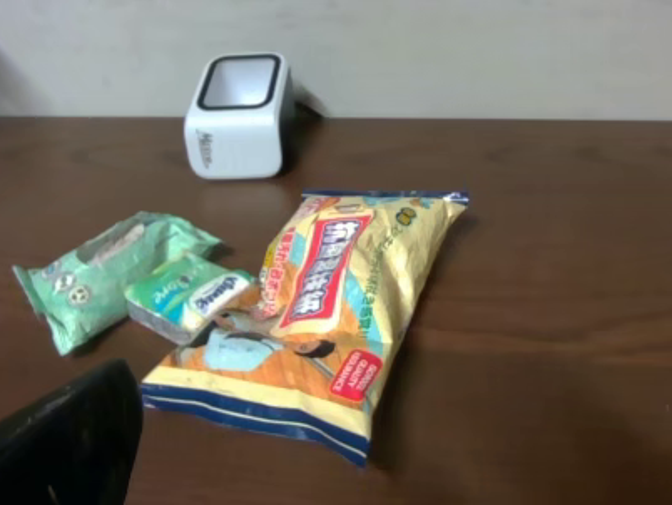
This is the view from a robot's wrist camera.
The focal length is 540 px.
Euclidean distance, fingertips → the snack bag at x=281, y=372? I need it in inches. 7 in away.
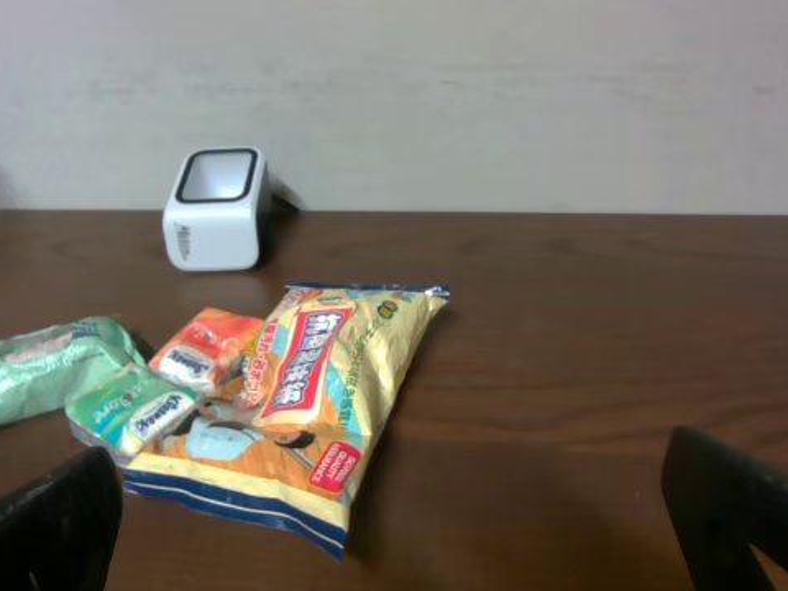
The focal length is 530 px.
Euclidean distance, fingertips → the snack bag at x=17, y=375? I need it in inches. 13 in away.
